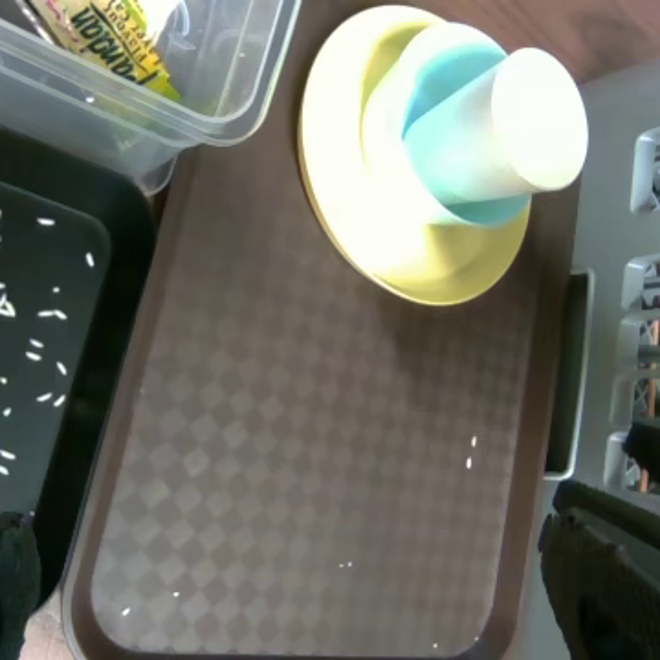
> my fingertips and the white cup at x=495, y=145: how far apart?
Roughly 26.4 centimeters.
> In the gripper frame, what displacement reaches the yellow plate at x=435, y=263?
9.4 centimeters right, then 5.7 centimeters down, then 29.3 centimeters forward.
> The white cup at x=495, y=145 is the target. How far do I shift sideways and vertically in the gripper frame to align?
10.5 centimeters right, then 2.4 centimeters up.
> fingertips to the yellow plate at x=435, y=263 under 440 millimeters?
yes
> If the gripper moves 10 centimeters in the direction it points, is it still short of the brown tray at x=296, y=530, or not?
yes
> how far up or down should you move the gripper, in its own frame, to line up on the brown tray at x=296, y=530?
17.1 centimeters down.
